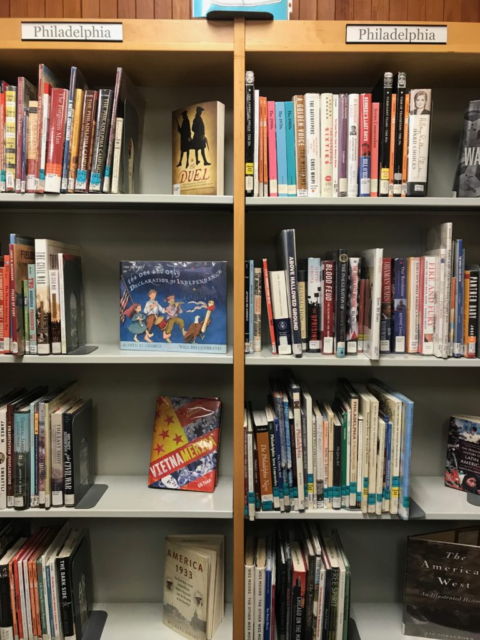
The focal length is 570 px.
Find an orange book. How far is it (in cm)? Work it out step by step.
Position in the image: (392, 145)
Edges: (390, 197), (394, 94)
Span in pixels = sqrt((394 - 390)^2 + (197 - 94)^2) = 103 px
Actual span ≈ 23.0 cm
Distance from the camera = focal length * actual span / span in pixels = 570 * 23.0 / 103 = 127.3 cm
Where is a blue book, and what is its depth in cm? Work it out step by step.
Position in the image: (459, 297)
Edges: (457, 356), (459, 240)
Span in pixels = sqrt((459 - 457)^2 + (356 - 240)^2) = 116 px
Actual span ≈ 26.7 cm
Distance from the camera = focal length * actual span / span in pixels = 570 * 26.7 / 116 = 131.2 cm
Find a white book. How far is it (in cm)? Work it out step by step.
Position in the image: (375, 301)
Edges: (373, 249), (373, 359)
Span in pixels = 359 - 249 = 110 px
Actual span ≈ 24.5 cm
Distance from the camera = focal length * actual span / span in pixels = 570 * 24.5 / 110 = 127.0 cm
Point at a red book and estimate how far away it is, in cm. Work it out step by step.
Position in the image: (55, 140)
Edges: (52, 192), (59, 89)
Span in pixels = sqrt((59 - 52)^2 + (192 - 89)^2) = 103 px
Actual span ≈ 23.1 cm
Distance from the camera = focal length * actual span / span in pixels = 570 * 23.1 / 103 = 127.8 cm
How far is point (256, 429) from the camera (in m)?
1.300
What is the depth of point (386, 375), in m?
1.534
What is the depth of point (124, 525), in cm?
157.5
